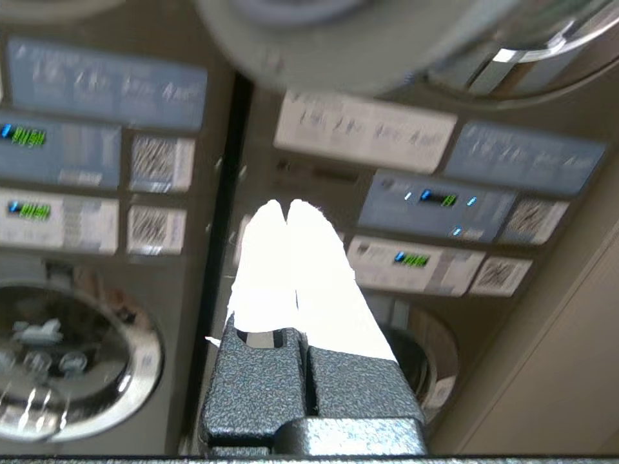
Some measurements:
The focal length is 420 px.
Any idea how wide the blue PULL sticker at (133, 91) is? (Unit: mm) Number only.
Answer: 95
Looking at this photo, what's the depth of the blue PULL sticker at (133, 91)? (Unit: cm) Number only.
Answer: 64.0
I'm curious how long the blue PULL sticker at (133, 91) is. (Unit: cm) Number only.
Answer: 28.4
